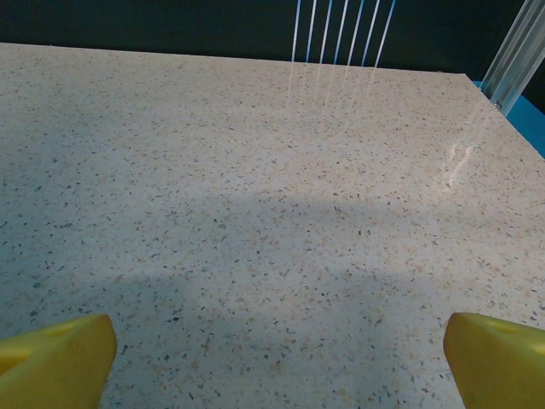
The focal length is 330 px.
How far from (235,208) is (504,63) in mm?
408

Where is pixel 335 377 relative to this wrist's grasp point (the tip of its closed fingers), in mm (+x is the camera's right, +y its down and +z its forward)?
(29, 49, 70)

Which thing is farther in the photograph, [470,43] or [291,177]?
[470,43]

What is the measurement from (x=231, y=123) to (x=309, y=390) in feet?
0.77

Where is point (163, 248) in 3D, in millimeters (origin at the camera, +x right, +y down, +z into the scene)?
(-69, 25, 209)

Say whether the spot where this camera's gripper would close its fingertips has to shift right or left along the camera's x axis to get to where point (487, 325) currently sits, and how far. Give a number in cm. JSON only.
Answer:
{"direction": "right", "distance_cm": 5.0}

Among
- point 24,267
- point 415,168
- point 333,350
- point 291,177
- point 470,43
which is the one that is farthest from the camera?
point 470,43

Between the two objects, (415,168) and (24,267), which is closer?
(24,267)

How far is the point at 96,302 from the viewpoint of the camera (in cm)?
18.1

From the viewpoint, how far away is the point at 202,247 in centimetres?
21.2

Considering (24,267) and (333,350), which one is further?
(24,267)

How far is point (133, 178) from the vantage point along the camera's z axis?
251mm

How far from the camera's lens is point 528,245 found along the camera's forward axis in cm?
23.4

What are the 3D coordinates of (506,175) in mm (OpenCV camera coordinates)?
(204, -29, 289)

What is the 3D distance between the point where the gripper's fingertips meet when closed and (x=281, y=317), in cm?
9.4

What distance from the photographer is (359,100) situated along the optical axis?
0.36 m

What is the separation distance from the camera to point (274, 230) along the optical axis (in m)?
0.23

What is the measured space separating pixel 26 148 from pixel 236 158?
16.9 centimetres

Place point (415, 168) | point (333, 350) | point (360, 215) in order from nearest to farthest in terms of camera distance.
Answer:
1. point (333, 350)
2. point (360, 215)
3. point (415, 168)

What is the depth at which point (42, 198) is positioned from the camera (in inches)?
9.10

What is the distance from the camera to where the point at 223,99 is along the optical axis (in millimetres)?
344

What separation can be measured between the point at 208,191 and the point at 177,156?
0.05m

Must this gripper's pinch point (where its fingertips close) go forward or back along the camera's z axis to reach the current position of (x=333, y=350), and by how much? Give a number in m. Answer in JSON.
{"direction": "forward", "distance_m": 0.079}

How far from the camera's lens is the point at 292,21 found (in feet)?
1.30

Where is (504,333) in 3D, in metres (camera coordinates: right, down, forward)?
(0.053, 0.029, 0.075)

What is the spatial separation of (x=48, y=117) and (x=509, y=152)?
0.43 meters

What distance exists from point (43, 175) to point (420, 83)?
0.41 meters
